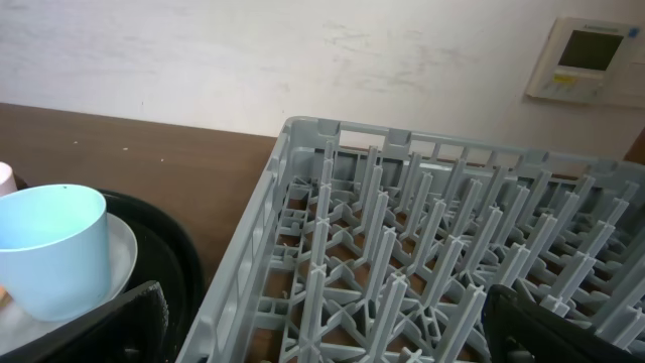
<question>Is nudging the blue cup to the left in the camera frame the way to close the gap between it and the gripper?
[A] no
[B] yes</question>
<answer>[A] no</answer>
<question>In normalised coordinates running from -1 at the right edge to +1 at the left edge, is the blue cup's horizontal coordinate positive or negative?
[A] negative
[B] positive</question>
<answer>[B] positive</answer>
